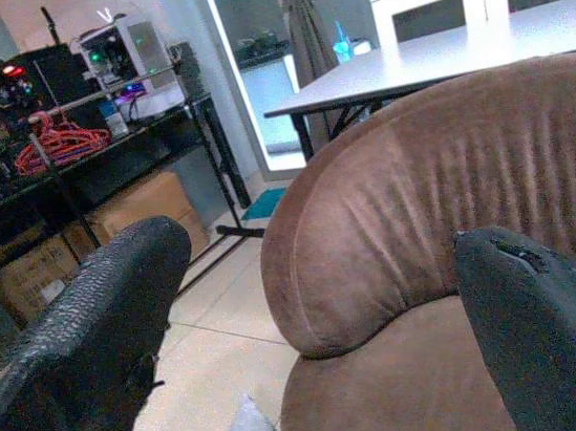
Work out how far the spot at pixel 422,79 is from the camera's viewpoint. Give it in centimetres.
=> 90 centimetres
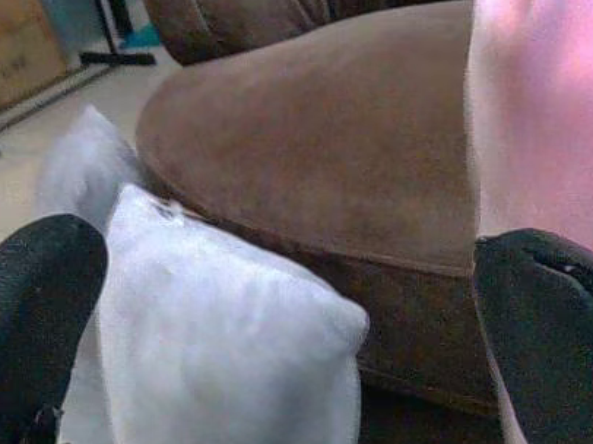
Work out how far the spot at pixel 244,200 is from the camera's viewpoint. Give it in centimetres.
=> 47 centimetres
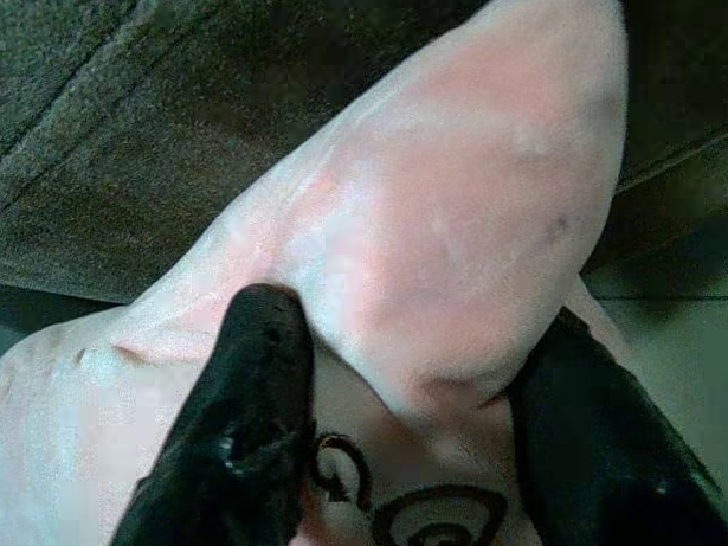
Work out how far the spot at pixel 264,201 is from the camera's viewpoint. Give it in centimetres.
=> 10 centimetres
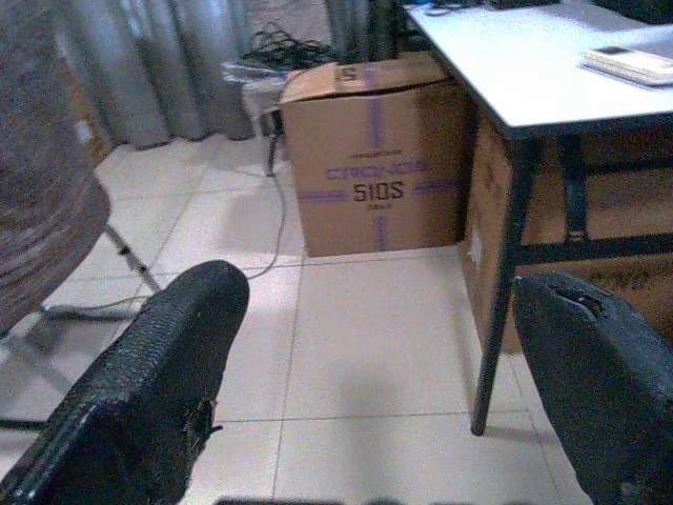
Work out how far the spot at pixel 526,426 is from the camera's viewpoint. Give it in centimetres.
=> 90 centimetres
